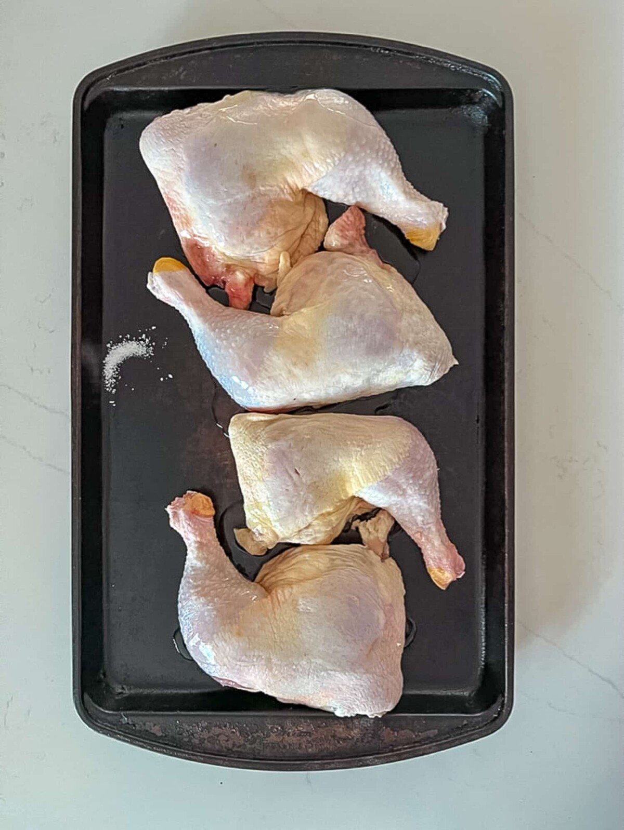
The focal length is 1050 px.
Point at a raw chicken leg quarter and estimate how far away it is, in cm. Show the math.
Pixel: (314, 330)
Edges: (150, 290), (441, 330)
Span in pixels = sqrt((441 - 150)^2 + (330 - 290)^2) = 294 px
Actual span: about 17.0 cm
Depth = focal length * actual span / span in pixels = 1050 * 17.0 / 294 = 60.7 cm
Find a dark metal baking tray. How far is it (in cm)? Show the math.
Pixel: (197, 452)
Edges: (267, 765), (312, 33)
Span in pixels = sqrt((312 - 267)^2 + (765 - 33)^2) = 733 px
Actual span: about 45.2 cm
Depth = focal length * actual span / span in pixels = 1050 * 45.2 / 733 = 64.7 cm
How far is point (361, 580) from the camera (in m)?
0.613
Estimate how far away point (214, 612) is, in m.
0.612
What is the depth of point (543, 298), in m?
0.682
